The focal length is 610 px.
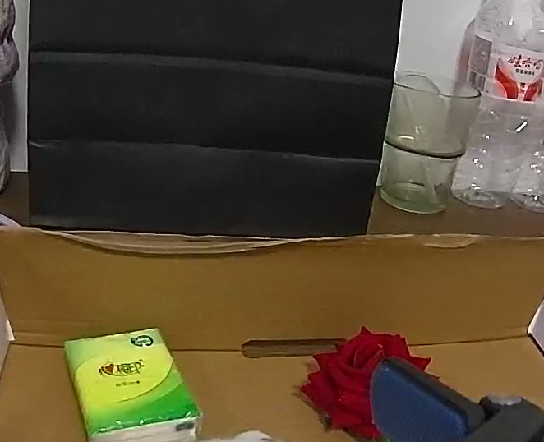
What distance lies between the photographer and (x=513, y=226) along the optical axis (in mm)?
532

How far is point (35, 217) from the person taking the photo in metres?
0.422

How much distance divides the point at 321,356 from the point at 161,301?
0.279 feet

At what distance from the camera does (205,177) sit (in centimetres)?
43.4

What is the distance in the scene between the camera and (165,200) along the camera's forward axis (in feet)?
1.430

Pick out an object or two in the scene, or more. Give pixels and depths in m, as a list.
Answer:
- cardboard box (265, 286): 0.312 m
- green tissue pack (133, 393): 0.258 m
- red rose (355, 380): 0.277 m

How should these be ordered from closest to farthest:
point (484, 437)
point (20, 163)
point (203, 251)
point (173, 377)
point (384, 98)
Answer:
point (484, 437) < point (173, 377) < point (203, 251) < point (384, 98) < point (20, 163)

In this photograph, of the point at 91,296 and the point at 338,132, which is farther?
the point at 338,132

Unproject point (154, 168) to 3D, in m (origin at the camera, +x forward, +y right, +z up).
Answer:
(0.426, -0.083, 0.037)

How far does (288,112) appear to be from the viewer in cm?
42.5

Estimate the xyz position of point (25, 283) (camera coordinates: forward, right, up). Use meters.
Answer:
(0.289, -0.122, -0.032)

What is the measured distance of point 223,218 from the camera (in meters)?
0.448

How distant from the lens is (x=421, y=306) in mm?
336

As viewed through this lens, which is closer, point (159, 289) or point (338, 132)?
point (159, 289)

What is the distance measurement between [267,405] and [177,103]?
0.716ft

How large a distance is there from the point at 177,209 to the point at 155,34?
4.94 inches

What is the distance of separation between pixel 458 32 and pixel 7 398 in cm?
47.9

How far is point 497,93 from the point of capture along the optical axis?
1.650 feet
